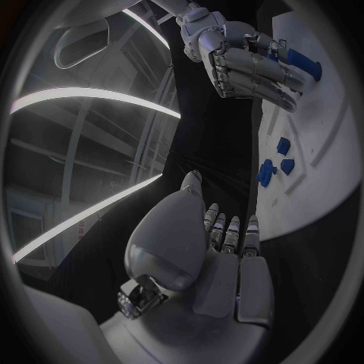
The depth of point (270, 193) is 17.3cm.
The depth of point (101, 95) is 97.6cm.
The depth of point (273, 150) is 17.8cm.
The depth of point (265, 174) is 19.6cm.
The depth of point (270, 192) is 17.0cm.
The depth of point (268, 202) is 17.7cm.
